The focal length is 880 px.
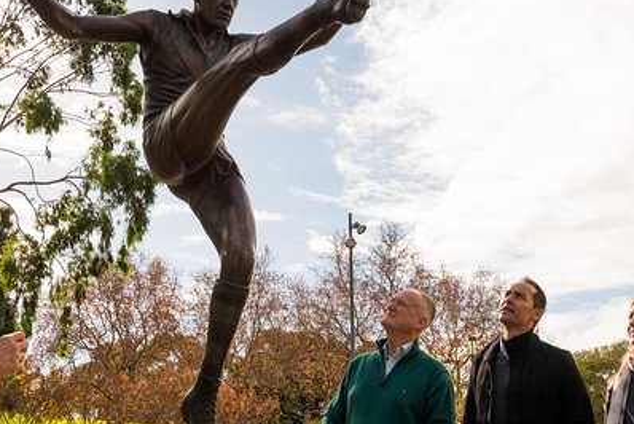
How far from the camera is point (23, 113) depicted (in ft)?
77.3

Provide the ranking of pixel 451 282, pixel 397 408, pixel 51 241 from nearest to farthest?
pixel 397 408 → pixel 51 241 → pixel 451 282

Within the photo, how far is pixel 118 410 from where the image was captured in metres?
25.7

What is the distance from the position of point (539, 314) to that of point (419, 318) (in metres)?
1.06

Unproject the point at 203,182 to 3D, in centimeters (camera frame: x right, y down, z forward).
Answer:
(-56, -15, 437)

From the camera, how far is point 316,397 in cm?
3708

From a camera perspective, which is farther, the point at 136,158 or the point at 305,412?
the point at 305,412

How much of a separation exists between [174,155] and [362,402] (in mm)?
1495

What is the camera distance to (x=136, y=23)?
4424 millimetres

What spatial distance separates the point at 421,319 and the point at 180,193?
1.38 meters

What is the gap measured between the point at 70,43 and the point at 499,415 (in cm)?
2186

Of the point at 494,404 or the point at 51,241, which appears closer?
the point at 494,404

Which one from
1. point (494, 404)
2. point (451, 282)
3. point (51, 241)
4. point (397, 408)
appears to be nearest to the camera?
point (397, 408)

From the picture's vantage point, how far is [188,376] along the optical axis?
27552 millimetres

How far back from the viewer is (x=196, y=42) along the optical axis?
4.52 metres

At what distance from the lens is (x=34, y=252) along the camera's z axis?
2325 cm

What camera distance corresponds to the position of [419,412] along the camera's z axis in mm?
4245

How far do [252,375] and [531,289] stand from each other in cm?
3167

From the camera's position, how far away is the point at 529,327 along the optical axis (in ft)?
17.0

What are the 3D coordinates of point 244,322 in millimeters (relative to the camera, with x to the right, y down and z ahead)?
(-2968, 4526, 36493)

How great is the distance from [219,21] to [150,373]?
83.6 feet

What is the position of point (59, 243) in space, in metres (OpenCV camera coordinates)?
(-6.71, 0.80, 23.19)
